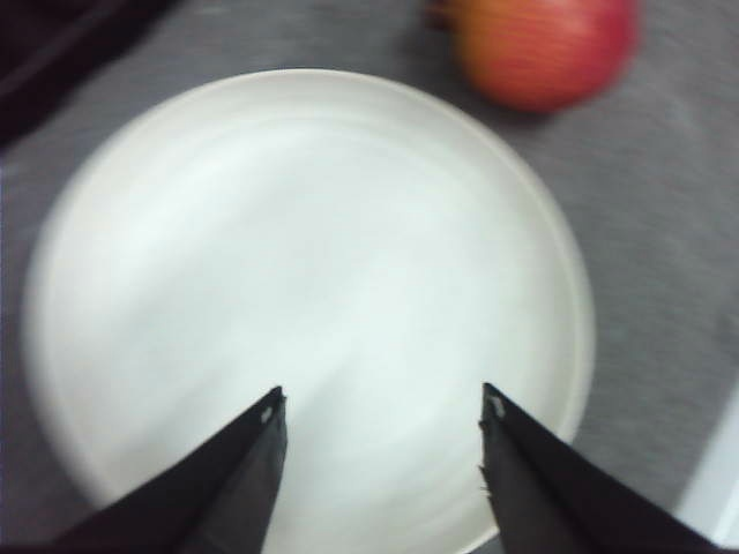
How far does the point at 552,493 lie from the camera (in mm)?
83

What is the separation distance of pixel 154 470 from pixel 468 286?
0.142m

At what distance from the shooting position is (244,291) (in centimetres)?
22.2

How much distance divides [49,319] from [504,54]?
0.204m

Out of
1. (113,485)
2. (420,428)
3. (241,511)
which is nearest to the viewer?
(241,511)

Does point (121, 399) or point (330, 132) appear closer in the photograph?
point (121, 399)

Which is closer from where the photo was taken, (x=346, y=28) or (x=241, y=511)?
(x=241, y=511)

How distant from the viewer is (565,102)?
233 millimetres

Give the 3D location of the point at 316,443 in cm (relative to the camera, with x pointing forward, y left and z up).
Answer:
(20.4, 2.6, -6.5)

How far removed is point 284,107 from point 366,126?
0.125 ft

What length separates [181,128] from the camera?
0.742 feet

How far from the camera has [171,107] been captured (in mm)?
223

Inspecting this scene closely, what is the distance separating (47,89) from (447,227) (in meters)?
0.192

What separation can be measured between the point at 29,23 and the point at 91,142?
0.177 ft

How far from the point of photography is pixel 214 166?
234 mm

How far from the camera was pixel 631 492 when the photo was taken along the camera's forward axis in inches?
3.26

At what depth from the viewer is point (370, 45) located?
274mm

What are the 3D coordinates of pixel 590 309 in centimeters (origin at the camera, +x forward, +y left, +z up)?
(23.7, -9.3, -1.5)

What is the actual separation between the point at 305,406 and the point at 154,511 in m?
0.134

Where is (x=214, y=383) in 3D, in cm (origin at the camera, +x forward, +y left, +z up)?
(20.9, 6.8, -4.3)

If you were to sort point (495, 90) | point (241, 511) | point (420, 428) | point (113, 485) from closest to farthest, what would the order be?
1. point (241, 511)
2. point (113, 485)
3. point (420, 428)
4. point (495, 90)

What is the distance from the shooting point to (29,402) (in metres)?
0.207
